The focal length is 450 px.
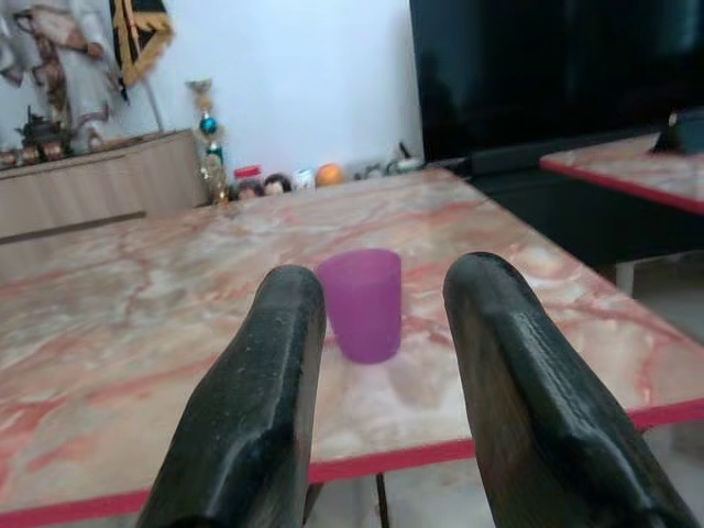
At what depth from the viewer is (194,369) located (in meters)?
0.415

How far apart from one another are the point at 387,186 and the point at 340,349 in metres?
0.651

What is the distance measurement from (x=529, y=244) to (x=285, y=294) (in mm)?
530

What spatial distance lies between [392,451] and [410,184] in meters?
0.761

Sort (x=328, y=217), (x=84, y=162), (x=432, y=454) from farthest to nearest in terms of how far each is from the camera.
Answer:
(x=84, y=162), (x=328, y=217), (x=432, y=454)

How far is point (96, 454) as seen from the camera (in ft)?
1.079

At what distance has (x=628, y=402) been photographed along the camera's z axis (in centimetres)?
29.2

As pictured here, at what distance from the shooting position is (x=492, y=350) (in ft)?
0.244

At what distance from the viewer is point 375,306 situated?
34.7 cm

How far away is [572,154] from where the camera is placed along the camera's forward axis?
1.003 meters

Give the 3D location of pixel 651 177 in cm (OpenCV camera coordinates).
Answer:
(49.8, -14.6, 74.4)

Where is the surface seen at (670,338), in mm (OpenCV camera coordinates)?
(246, 57, 346)

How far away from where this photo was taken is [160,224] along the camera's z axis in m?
0.994

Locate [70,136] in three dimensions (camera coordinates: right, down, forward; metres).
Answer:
(-0.890, -0.402, 1.397)

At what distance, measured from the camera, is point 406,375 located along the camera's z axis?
358 mm

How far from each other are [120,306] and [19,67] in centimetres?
118.9

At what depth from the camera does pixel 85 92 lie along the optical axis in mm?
1375

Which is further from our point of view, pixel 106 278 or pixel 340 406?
pixel 106 278

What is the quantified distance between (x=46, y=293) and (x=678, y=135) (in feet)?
3.714

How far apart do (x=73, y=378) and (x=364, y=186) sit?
726mm

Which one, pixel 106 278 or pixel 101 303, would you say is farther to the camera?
pixel 106 278

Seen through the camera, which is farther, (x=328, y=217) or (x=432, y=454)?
(x=328, y=217)

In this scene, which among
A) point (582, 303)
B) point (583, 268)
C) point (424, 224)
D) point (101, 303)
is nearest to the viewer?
point (582, 303)
